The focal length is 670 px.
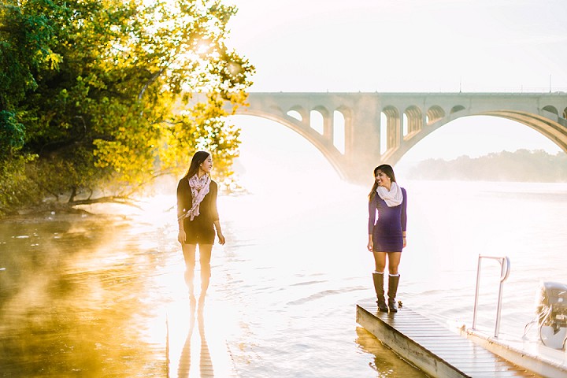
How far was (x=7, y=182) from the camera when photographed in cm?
1753

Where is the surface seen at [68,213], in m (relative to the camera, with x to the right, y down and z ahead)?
(-8.70, 0.97, 27.20)

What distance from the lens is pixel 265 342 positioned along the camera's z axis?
704cm

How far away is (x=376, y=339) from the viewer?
7.08 meters

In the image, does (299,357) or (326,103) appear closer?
(299,357)

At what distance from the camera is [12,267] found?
1237 centimetres

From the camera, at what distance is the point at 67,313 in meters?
8.12

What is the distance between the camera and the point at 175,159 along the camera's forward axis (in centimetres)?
2062

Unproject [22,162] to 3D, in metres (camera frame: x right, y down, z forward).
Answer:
(-6.28, -0.63, 16.19)

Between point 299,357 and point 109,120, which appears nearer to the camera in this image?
point 299,357

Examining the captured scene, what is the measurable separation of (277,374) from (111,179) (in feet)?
69.4

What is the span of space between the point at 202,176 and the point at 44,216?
20489 millimetres

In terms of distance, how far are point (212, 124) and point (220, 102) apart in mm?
671

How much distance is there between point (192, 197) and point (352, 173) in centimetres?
5210

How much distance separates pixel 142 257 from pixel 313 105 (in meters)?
40.6

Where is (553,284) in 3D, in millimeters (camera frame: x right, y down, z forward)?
(2236, 793, 5582)

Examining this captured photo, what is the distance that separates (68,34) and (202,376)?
12.2m

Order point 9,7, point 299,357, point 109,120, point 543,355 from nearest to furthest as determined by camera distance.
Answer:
point 543,355, point 299,357, point 9,7, point 109,120

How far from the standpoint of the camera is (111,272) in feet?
39.0

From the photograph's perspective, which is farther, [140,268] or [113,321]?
[140,268]

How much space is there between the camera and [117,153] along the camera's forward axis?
17734 mm

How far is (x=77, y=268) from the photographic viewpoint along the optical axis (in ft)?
40.2

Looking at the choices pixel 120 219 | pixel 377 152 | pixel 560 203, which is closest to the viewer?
pixel 120 219
